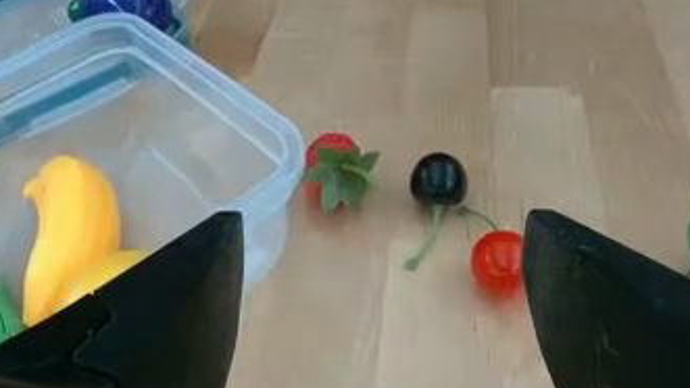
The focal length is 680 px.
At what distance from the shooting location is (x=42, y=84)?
1.172ft

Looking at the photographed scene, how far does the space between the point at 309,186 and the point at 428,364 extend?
10.4 centimetres

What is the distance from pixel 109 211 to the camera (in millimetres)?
296

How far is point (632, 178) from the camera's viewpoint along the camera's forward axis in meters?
0.316

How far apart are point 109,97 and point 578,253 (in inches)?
13.75

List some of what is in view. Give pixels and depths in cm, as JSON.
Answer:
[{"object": "dark berry", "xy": [438, 180], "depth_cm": 30.3}]

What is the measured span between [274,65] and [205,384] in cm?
33.2

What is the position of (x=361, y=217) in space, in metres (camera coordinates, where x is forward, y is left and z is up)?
(0.316, -0.007, -0.010)

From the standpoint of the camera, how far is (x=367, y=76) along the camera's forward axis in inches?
15.25

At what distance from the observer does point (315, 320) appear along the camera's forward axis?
0.919 ft

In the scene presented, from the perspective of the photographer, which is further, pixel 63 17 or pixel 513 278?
pixel 63 17

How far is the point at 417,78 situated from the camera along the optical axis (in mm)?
381

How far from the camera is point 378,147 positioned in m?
0.346

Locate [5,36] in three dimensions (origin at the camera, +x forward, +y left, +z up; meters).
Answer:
(0.452, 0.236, 0.109)

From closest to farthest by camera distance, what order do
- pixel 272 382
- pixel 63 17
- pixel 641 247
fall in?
1. pixel 272 382
2. pixel 641 247
3. pixel 63 17

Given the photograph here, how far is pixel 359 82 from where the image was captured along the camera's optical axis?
0.383 m

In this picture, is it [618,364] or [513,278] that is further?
[513,278]

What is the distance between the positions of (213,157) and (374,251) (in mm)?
104
